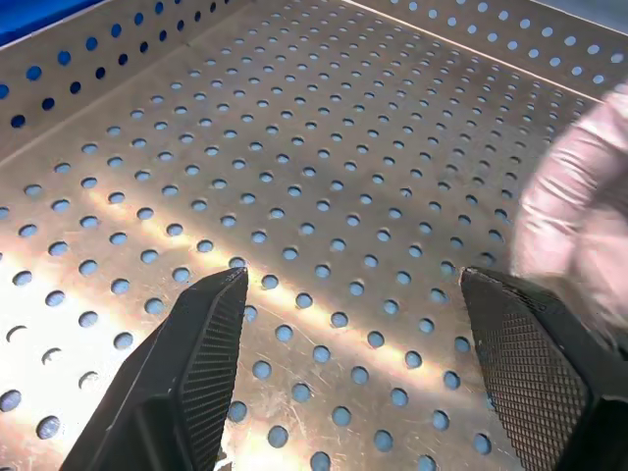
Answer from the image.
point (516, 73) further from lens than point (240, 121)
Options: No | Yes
Yes

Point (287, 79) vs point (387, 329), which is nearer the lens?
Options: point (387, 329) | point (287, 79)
point (387, 329)

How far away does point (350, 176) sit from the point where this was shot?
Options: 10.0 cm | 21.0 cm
21.0 cm

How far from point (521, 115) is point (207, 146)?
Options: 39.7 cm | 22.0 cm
22.0 cm

